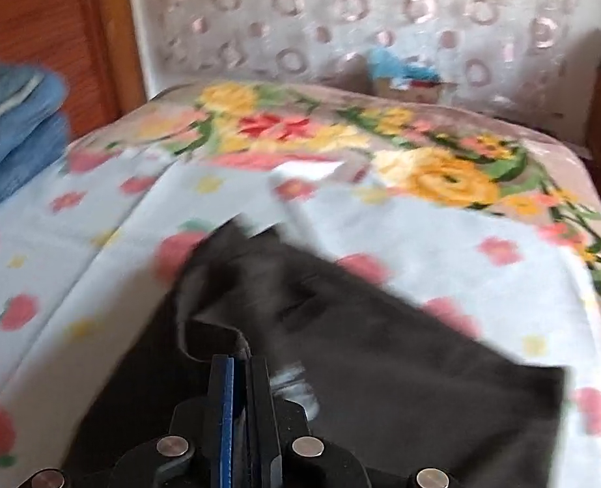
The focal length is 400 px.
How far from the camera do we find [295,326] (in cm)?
24.2

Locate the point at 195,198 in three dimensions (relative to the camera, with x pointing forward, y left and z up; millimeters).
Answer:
(391, 102, 46)

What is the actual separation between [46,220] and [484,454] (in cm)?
42.9

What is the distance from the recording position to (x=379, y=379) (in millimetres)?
224

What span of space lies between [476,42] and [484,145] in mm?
1010

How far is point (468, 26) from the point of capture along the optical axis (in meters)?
1.766

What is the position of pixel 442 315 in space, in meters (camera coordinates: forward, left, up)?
(0.275, -0.102, -0.049)

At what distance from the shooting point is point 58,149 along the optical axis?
15.99 inches

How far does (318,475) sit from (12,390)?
0.810ft

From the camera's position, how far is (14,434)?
0.186 metres

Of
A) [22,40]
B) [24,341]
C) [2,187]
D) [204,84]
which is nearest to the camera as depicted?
[24,341]

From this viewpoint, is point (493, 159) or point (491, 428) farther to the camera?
point (493, 159)

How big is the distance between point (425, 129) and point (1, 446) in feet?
4.280

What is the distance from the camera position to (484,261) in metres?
0.321

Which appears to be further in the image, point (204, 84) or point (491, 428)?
point (204, 84)

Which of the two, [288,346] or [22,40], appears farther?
[22,40]

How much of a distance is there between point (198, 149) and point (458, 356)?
0.952m

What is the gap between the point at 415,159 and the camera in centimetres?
107.4

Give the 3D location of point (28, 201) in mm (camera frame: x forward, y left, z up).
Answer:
(392, 307, 54)

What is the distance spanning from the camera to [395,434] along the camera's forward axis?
0.200m

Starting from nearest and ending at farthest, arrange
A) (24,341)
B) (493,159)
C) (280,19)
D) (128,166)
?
(24,341)
(128,166)
(493,159)
(280,19)

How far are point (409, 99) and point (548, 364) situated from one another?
1.820 metres

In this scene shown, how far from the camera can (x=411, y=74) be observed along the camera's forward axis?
188.0cm
